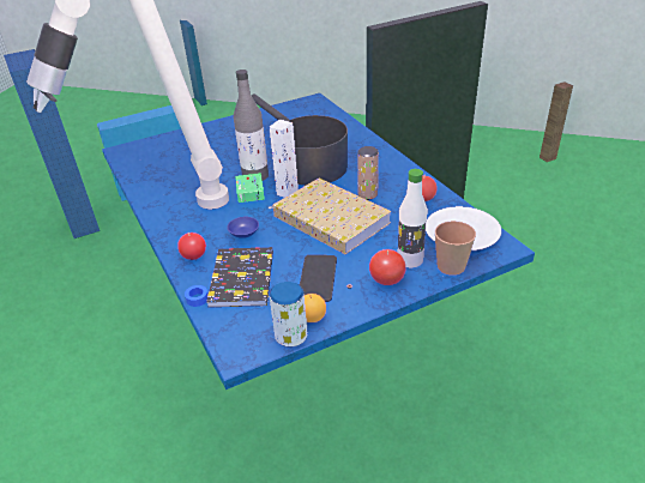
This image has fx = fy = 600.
<question>Estimate depth: the bottle at <249, 131>.</question>
<answer>about 5.3 feet</answer>
<question>The bowl at <242, 227> and point <234, 152>: which of them is farther from the lens?</question>
<answer>point <234, 152></answer>
<question>Does point <271, 260> appear deeper in the image than point <590, 295>? (yes/no)</question>
<answer>no</answer>
<question>Estimate the true distance between the bottle at <249, 131> and the bowl at <242, 227>.</question>
<answer>about 0.9 feet</answer>
<question>the depth at the phone at <319, 276>?</question>
<answer>about 4.4 feet</answer>
<question>How far away does point <342, 211> sit from the point where this was shot?</question>
<answer>about 5.0 feet</answer>
<question>Which is closer to where the photo was taken from, point <309, 422> or point <390, 162>?</question>
<answer>point <390, 162></answer>
